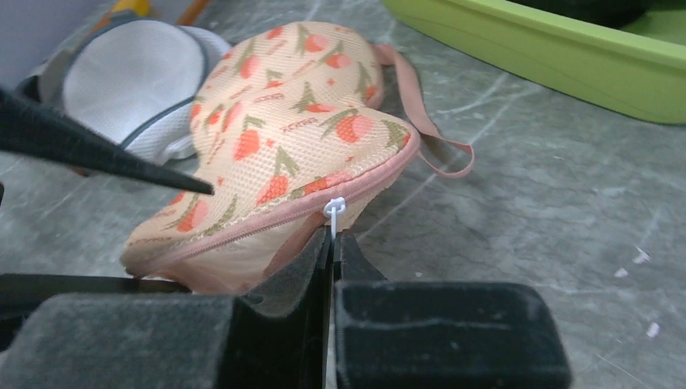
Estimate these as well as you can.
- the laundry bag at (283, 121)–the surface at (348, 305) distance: 18.6 cm
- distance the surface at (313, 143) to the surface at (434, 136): 13.4 cm
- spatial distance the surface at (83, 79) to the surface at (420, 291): 46.7 cm
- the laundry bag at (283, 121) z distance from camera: 20.7 cm
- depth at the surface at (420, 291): 3.3 cm
